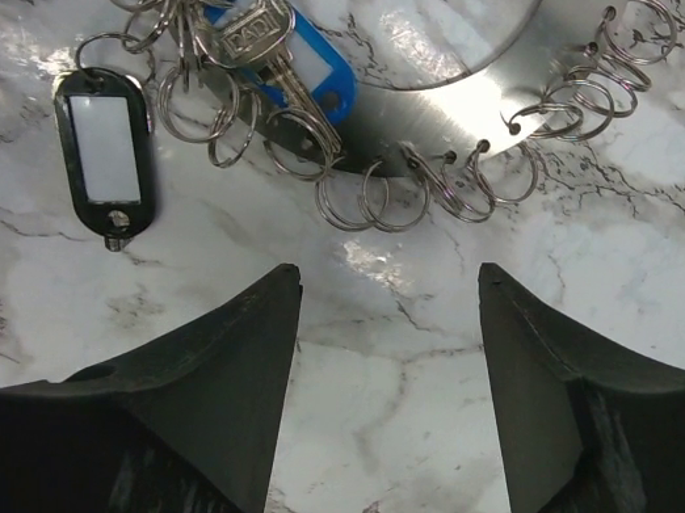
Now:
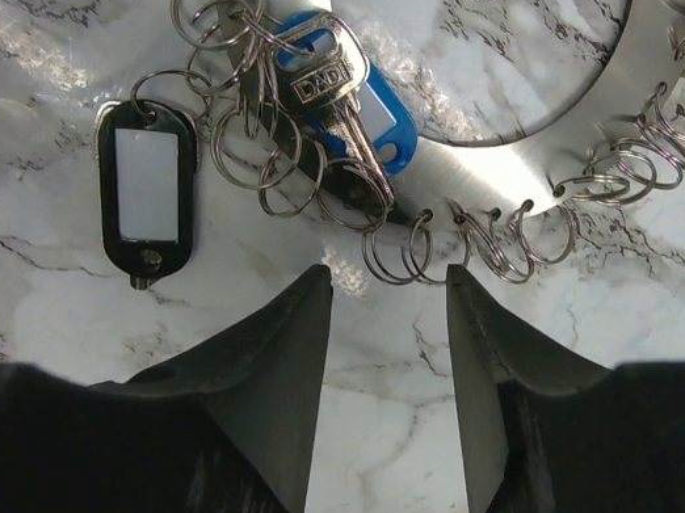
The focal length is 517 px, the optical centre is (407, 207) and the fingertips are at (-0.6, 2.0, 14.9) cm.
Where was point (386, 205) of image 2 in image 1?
[332, 153]
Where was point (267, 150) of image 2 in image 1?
[214, 108]
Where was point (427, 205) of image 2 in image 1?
[377, 152]
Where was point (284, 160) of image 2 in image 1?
[229, 116]
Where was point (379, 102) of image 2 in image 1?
[313, 52]
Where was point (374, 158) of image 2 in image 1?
[315, 106]
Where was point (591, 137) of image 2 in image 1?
[542, 70]
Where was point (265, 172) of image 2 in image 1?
[213, 128]
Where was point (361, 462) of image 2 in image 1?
[355, 421]
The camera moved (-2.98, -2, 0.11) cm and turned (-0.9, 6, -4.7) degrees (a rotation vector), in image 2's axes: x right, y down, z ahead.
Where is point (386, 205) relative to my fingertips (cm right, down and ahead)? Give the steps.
In image 1: (332, 153)
Lens distortion: small
Without the rotation = (332, 153) rotated by (0.9, -6, 4.7) degrees = (281, 135)
Disparity in x = 281 − 386 = -105 px
Pixels from centre = 281 − 407 = -126 px
Depth = (focal length × move right − pixels from centre × move ahead) / disparity = (517 × (-2.98) − (-126) × 0.11) / (-105) = (-1540.66 − (-13.86)) / (-105) = -1526.8 / (-105) = 14.5 cm
Right of the camera = (x − centre x) × depth / focal length = (386 − 407) × 14.5 / 517 = -0.6 cm
Down from the camera = (y − centre y) × depth / focal length = (205 − 207) × 14.5 / 517 = -0.1 cm
From the fingertips = (right, down, depth) − fingertips = (-0.6, -0.1, 14.5) − (-0.6, 2.0, 14.9) = (0.0, -2.1, -0.4) cm
Between the fingers? maybe
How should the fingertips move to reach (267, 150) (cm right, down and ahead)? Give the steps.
In image 1: (214, 108)
Lens distortion: small
Without the rotation = (214, 108) rotated by (0.9, -6, 4.7) degrees = (159, 76)
Disparity in x = 159 − 267 = -108 px
Pixels from centre = 159 − 407 = -248 px
Depth = (focal length × move right − pixels from centre × move ahead) / disparity = (517 × (-2.98) − (-248) × 0.11) / (-108) = (-1540.66 − (-27.28)) / (-108) = -1513.38 / (-108) = 14.0 cm
Right of the camera = (x − centre x) × depth / focal length = (267 − 407) × 14.0 / 517 = -3.8 cm
Down from the camera = (y − centre y) × depth / focal length = (150 − 207) × 14.0 / 517 = -1.5 cm
From the fingertips = (right, down, depth) − fingertips = (-3.8, -1.5, 14.0) − (-0.6, 2.0, 14.9) = (-3.2, -3.5, -0.9) cm
Between the fingers? no
